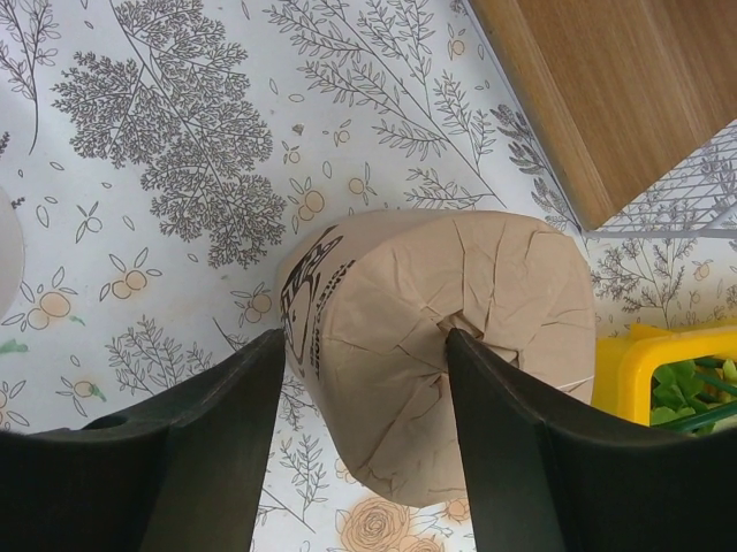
Estimate depth: the core dent at (460, 322). In meters, please. Reply in plain English. The camera is separated from the core dent at (460, 322) by 0.147 m.
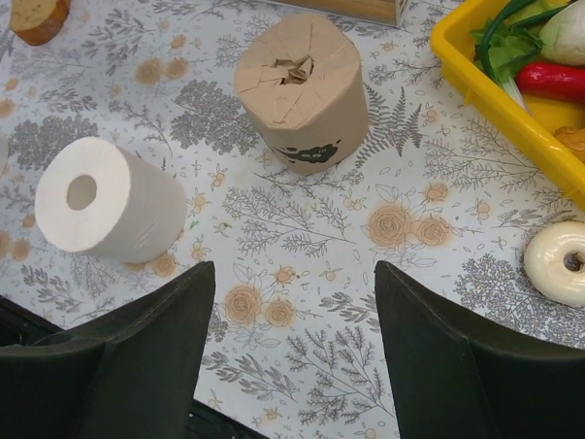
Estimate depth: point (561, 251). In meters, please. Reply in plain English. The camera is separated from point (561, 251) by 0.307 m.
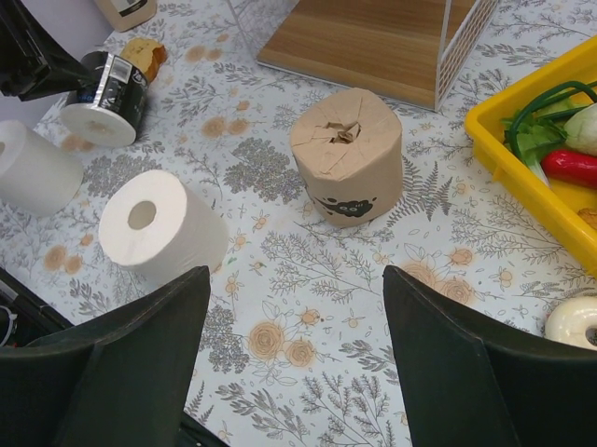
Estimate depth: the tan roll at (346, 154). In meters, please. Reply in plain English. The camera is separated from the tan roll at (346, 154) by 0.339 m.
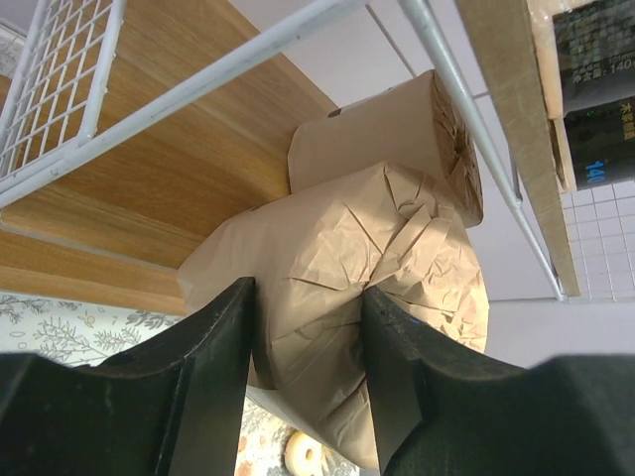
Estimate depth: the shelf at (149, 159). In meters, please. Reply in plain English. The camera is separated from the shelf at (149, 159) by 0.193 m.
